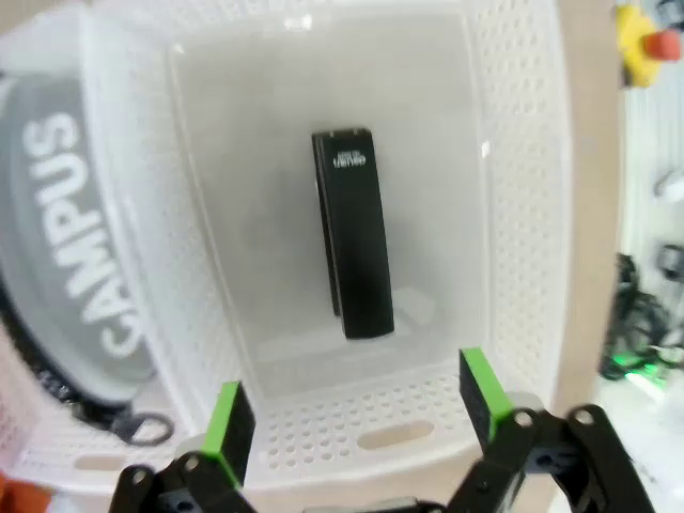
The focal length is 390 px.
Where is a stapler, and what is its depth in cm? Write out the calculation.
Position in the image: (353, 230)
Edges: (341, 129), (367, 338)
Size in pixels = √((367 − 341)² + (338 − 129)²) = 211 px
True size ≈ 11.1 cm
Distance = focal length × true size ÷ size in pixels = 390 × 11.1 ÷ 211 = 20.5 cm
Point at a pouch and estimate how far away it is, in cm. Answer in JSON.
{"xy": [65, 234], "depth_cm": 17.7}
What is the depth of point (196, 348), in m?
0.192
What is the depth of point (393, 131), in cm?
22.5
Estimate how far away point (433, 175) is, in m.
0.238
